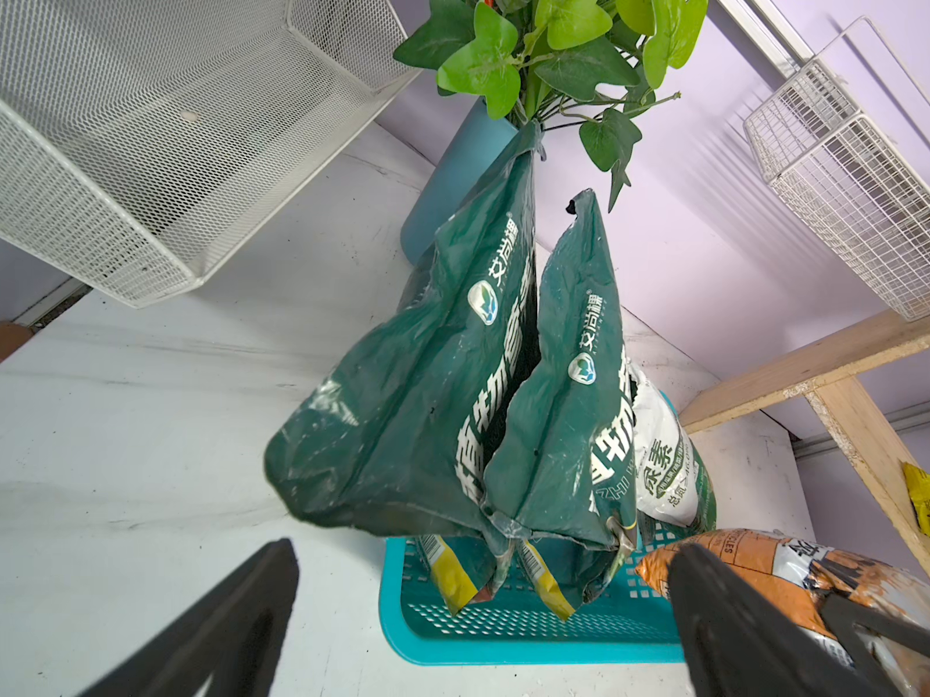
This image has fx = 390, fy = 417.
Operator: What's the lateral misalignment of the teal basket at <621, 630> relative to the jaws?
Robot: It's 0.111 meters right.
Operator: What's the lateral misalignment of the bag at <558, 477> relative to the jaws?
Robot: It's 0.036 meters right.
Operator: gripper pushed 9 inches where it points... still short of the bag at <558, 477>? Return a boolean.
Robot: False
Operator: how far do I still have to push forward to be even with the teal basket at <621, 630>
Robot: Roughly 0.132 meters ahead of the tips.
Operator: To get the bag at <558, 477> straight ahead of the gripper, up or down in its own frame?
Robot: Go down.
